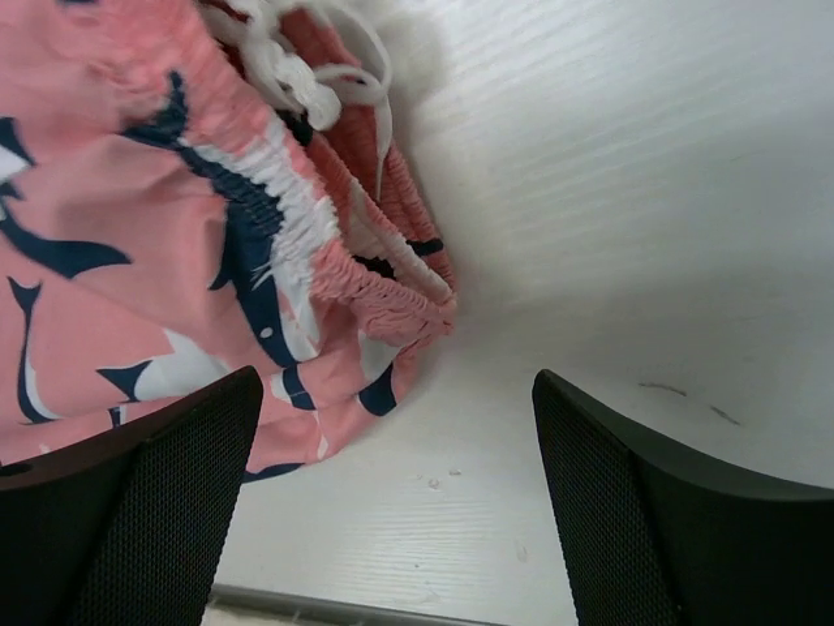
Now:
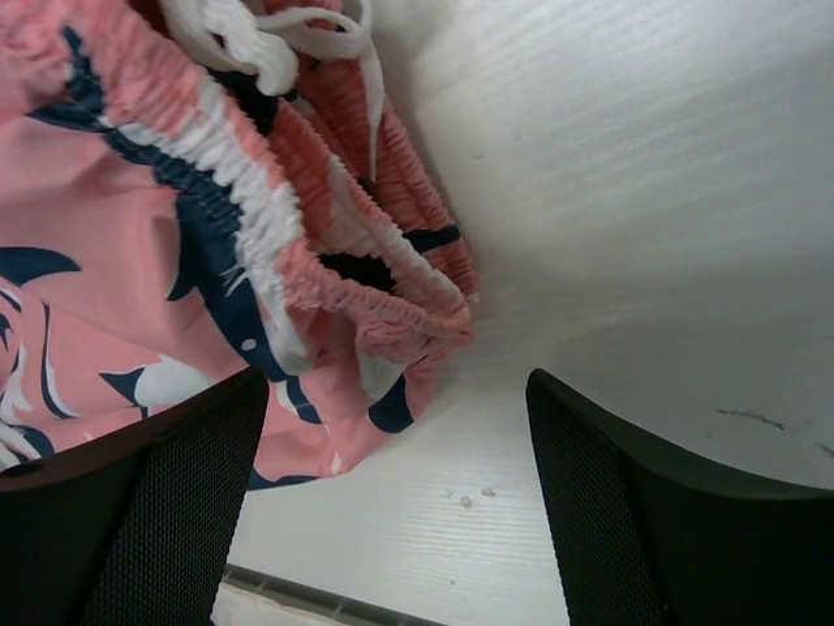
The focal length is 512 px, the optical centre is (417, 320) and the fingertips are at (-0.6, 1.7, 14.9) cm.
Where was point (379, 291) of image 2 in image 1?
[394, 281]
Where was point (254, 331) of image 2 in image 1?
[272, 321]
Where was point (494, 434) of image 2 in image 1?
[463, 417]
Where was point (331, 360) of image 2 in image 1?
[331, 349]
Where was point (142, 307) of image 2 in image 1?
[185, 295]
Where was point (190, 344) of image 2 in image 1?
[222, 330]
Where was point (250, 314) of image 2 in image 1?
[271, 306]
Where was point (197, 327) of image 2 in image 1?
[228, 315]
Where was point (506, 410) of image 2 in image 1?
[474, 393]
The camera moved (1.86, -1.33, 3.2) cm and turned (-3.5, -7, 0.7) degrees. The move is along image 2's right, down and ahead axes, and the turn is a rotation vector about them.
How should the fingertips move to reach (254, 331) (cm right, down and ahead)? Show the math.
In image 1: (272, 321)
Lens distortion: small
Without the rotation = (272, 321) rotated by (3.5, 7, -0.7) degrees = (337, 291)
Shift in x = 337 − 254 = 83 px
Pixels from centre = 337 − 417 = -80 px
Depth = (focal length × move right − pixels from centre × move ahead) / shift = (512 × 1.86 − (-80) × 3.2) / 83 = (952.32 − (-256)) / 83 = 1208.32 / 83 = 14.6 cm
Right of the camera = (x − centre x) × depth / focal length = (254 − 417) × 14.6 / 512 = -4.6 cm
Down from the camera = (y − centre y) × depth / focal length = (331 − 320) × 14.6 / 512 = 0.3 cm
From the fingertips = (right, down, depth) − fingertips = (-4.6, 0.3, 14.6) − (-0.6, 1.7, 14.9) = (-4.0, -1.4, -0.3) cm
Between the fingers? maybe
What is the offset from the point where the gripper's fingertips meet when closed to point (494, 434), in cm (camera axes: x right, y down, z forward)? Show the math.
In image 1: (463, 417)
Lens distortion: small
Without the rotation = (463, 417) rotated by (3.5, 7, -0.7) degrees = (527, 385)
Shift in y = 385 − 434 = -49 px
Pixels from centre = 385 − 320 = 65 px
Depth = (focal length × move down − pixels from centre × move ahead) / shift = (512 × (-1.33) − 65 × 3.2) / (-49) = (-680.96 − 208) / (-49) = -888.96 / (-49) = 18.1 cm
Right of the camera = (x − centre x) × depth / focal length = (494 − 417) × 18.1 / 512 = 2.7 cm
Down from the camera = (y − centre y) × depth / focal length = (434 − 320) × 18.1 / 512 = 4.0 cm
From the fingertips = (right, down, depth) − fingertips = (2.7, 4.0, 18.1) − (-0.6, 1.7, 14.9) = (3.3, 2.3, 3.2) cm
Between the fingers? no
